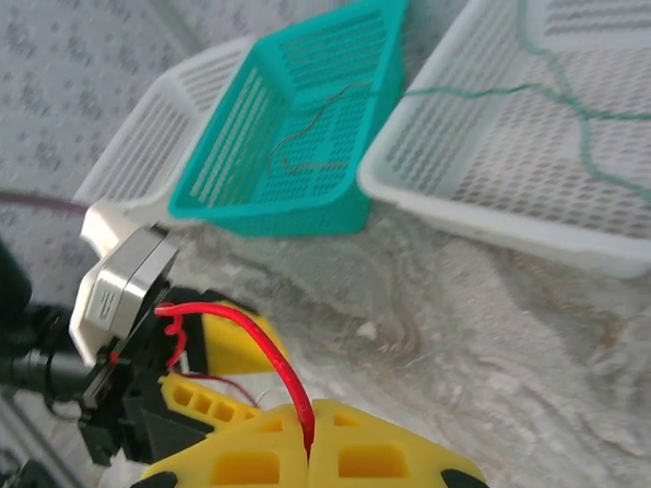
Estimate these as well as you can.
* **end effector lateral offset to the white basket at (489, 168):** 19.9 cm to the right
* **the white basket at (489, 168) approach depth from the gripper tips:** 38.0 cm
